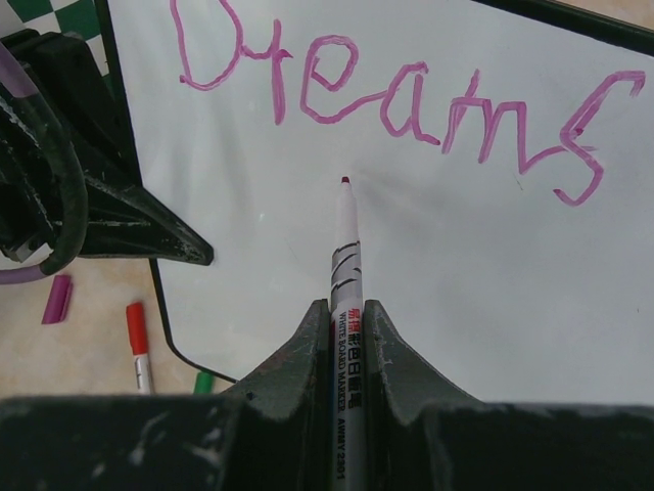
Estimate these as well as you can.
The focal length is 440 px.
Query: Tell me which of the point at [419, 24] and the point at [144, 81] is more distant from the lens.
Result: the point at [144, 81]
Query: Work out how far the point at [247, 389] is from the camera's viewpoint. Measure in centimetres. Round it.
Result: approximately 7 centimetres
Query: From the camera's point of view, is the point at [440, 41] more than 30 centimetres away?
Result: no
